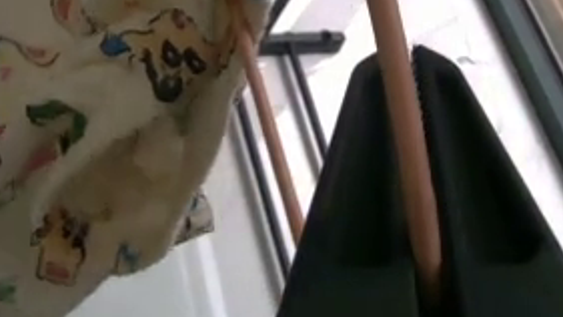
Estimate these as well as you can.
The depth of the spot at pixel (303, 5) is 142.5 centimetres.
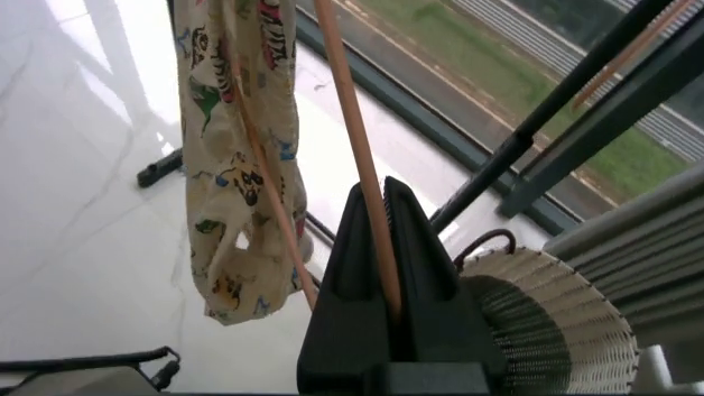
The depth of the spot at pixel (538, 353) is 86.8 centimetres.
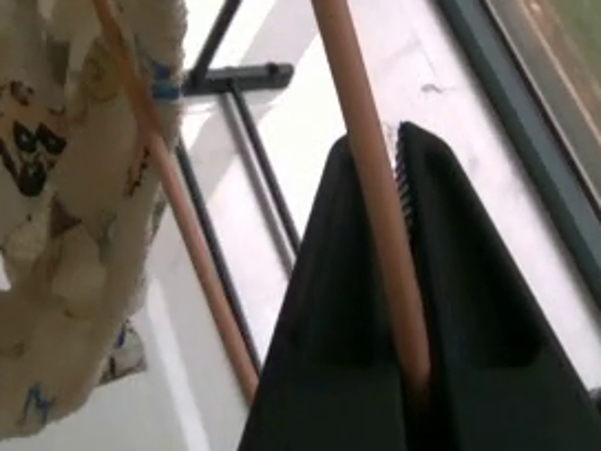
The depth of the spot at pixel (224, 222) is 121.1 centimetres.
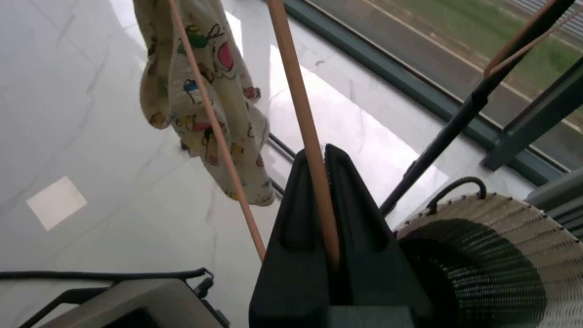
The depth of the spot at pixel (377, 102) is 140.9 centimetres.
